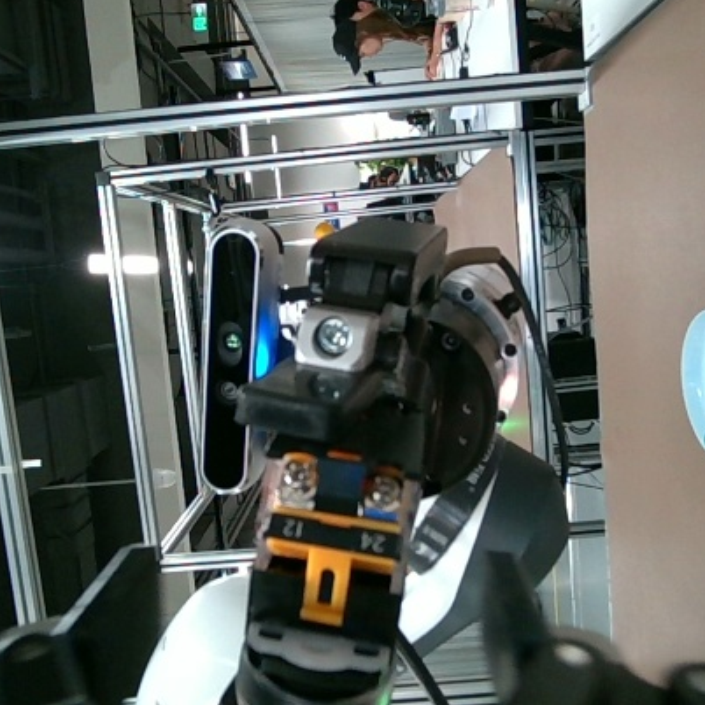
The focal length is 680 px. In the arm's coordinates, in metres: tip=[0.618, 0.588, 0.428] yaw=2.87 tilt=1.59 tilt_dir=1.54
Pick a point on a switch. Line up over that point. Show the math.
Switch: pixel (332, 579)
Where the gripper would land: right of the picture
Offset right in the picture ~ 0.032 m (measured in the arm's xy plane; from this camera angle, the point appears left of the landing spot)
Offset up in the picture ~ -0.037 m
Picture right, in the arm's axes = (cos(yaw), sin(yaw)) = (cos(2.87), sin(2.87)) = (-0.963, 0.268)
Picture up, in the arm's axes = (-sin(yaw), cos(yaw)) = (-0.268, -0.963)
Move = offset right * picture right + offset up * picture up = 0.032 * (-0.963, 0.268) + (-0.037) * (-0.268, -0.963) = (-0.021, 0.044) m
Goal = tip + move = (0.618, 0.588) + (-0.021, 0.044) = (0.597, 0.632) m
Distance to move = sqrt((-0.021)**2 + 0.044**2) = 0.049 m
Lined up to begin with (within 0.02 m)? 0.049 >= 0.02, so no
